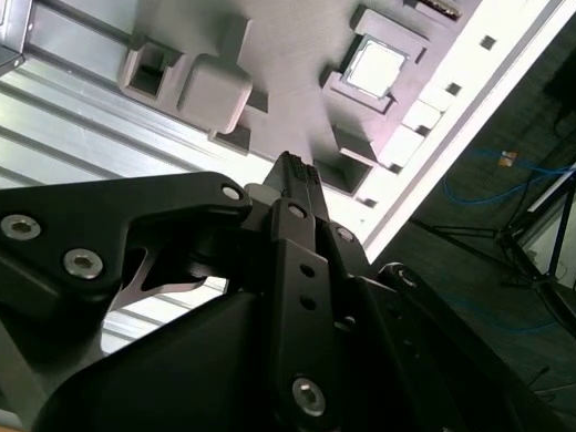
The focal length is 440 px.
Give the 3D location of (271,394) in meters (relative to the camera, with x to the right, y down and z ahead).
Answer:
(-0.002, 0.026, 0.064)

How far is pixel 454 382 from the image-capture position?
0.334 ft

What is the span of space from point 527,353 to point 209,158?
1903 millimetres

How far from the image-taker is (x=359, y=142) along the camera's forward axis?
14.05 inches

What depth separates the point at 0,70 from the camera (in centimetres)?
29.0

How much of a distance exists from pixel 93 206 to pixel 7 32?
0.994ft

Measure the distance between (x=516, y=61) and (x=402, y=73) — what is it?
0.295 feet

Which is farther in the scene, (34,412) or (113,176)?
(113,176)

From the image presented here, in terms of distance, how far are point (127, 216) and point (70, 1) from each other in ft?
0.962

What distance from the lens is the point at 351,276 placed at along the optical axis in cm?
11.1

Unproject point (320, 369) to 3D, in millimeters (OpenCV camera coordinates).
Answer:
(5, 25, 72)

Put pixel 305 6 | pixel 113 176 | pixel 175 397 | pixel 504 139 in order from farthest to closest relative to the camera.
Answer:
pixel 504 139, pixel 113 176, pixel 305 6, pixel 175 397

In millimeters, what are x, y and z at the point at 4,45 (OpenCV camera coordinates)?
(-209, -126, 307)

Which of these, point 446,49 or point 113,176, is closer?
point 446,49

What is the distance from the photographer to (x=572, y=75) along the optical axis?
1.198 meters

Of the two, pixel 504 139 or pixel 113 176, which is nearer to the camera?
pixel 113 176

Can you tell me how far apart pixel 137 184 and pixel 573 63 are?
1.403 meters

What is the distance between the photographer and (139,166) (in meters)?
0.379

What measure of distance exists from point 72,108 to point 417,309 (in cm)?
33.4

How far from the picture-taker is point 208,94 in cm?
19.9

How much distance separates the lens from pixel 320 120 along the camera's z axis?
357 mm

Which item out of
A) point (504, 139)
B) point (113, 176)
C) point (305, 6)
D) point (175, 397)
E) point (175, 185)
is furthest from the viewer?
point (504, 139)

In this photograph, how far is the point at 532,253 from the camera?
4.512 feet
